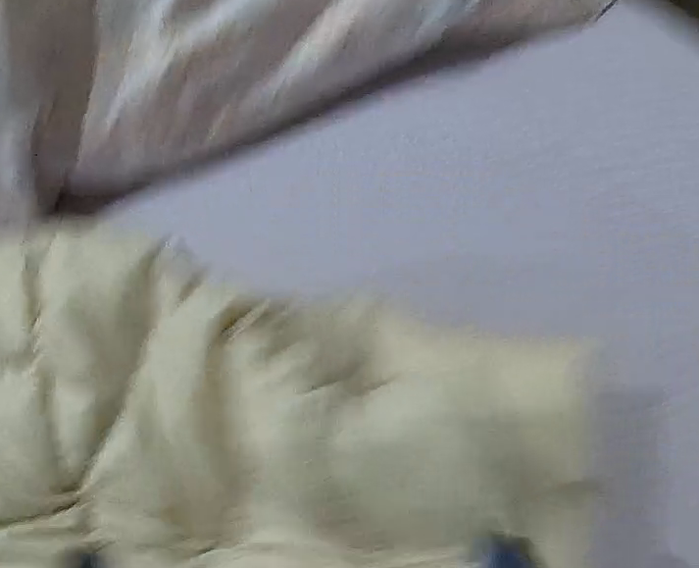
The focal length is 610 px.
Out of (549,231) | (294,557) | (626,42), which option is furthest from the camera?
(626,42)

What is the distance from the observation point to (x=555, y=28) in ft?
1.06

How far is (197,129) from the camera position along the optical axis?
31.6 centimetres

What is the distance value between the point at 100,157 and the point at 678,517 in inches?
12.75

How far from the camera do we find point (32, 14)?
0.834ft

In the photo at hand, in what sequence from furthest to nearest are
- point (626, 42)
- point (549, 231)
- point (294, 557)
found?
point (626, 42) → point (549, 231) → point (294, 557)

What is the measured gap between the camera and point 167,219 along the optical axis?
12.39 inches

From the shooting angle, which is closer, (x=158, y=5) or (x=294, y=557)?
(x=294, y=557)

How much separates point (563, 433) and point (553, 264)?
0.316 feet

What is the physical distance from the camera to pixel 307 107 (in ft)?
1.06

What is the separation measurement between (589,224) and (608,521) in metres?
0.12

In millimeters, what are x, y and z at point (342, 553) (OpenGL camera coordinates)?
(-1, -77, -162)

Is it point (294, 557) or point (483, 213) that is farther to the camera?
point (483, 213)

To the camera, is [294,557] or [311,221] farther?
[311,221]

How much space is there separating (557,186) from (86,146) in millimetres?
246

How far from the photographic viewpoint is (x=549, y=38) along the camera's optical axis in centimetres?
32.4

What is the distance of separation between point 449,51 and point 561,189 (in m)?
0.14

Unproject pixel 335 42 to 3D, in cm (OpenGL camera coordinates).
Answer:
(-0.5, 12.7, -30.1)

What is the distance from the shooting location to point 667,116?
0.855 feet

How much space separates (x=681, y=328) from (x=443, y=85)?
0.623ft

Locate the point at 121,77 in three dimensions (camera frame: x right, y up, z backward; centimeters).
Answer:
(-11.9, 11.6, -30.0)

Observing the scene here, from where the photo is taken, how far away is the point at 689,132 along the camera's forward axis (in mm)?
249

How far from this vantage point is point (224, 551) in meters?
0.17
